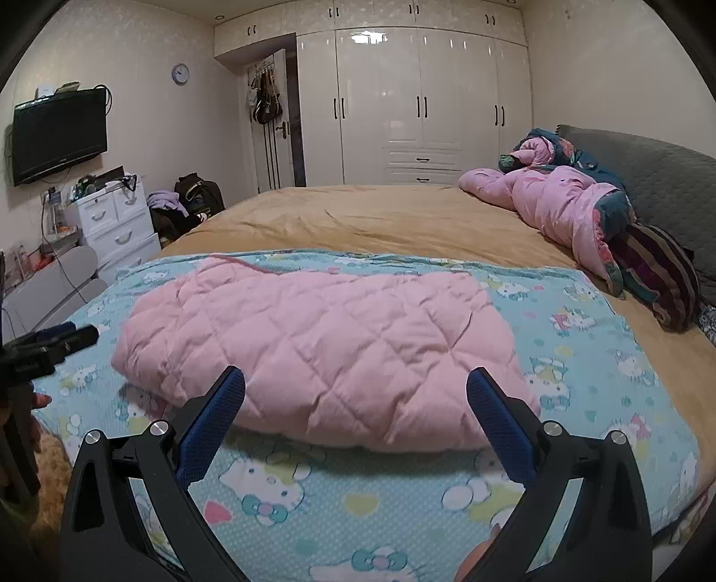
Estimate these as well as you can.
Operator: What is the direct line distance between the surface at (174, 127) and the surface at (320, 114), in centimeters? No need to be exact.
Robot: 143 cm
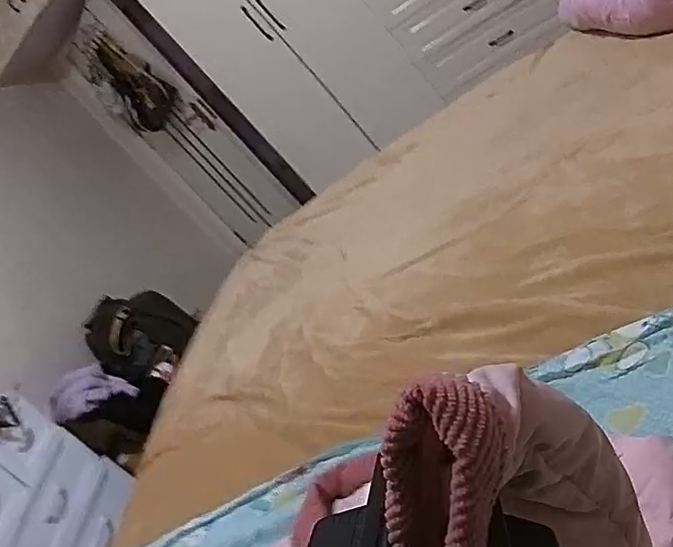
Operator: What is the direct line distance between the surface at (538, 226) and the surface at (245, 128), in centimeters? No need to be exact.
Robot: 227 cm
